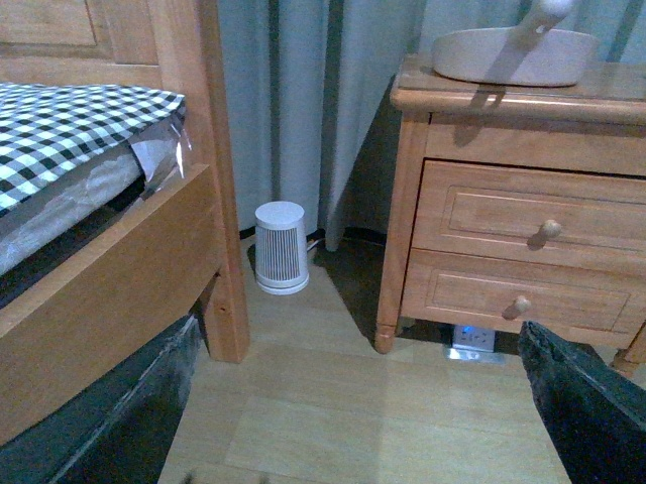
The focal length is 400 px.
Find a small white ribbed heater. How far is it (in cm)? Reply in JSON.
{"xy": [280, 248], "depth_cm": 88.8}
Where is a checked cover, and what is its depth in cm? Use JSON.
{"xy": [61, 126], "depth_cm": 34.0}
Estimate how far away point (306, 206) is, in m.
0.962
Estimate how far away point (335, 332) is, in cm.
83.4
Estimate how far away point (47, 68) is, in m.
0.493
